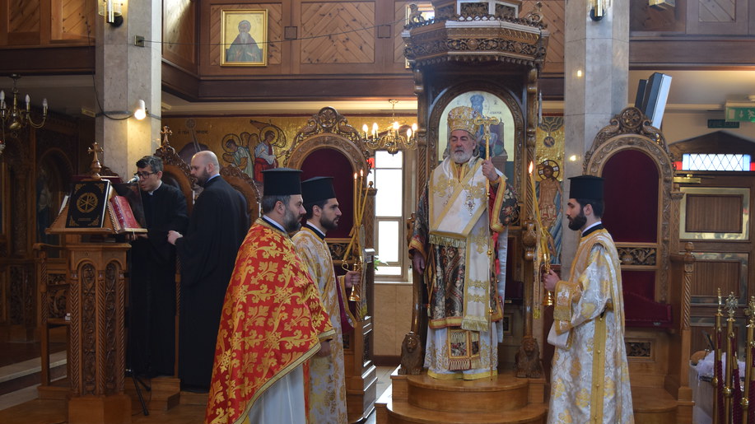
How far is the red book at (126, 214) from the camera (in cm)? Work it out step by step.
Edges: (110, 197), (136, 237)
True span ≈ 34.0 cm
Span in the image = √((136 - 110)² + (237 - 197)²) = 48 px
Focal length ≈ 810 px
Depth = focal length × true span / span in the image = 810 × 34.0 / 48 = 573.8 cm
